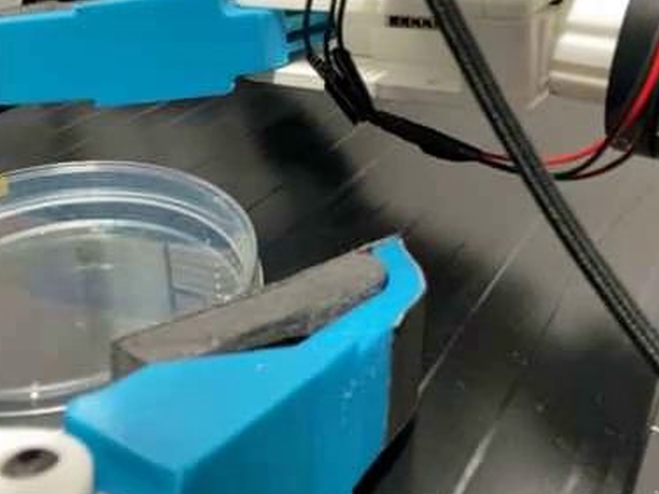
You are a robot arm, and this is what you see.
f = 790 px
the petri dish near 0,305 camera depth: 18.2 centimeters
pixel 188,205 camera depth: 20.5 centimeters
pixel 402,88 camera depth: 20.3 centimeters
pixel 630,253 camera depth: 23.6 centimeters
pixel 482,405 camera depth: 17.7 centimeters
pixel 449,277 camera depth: 21.7 centimeters
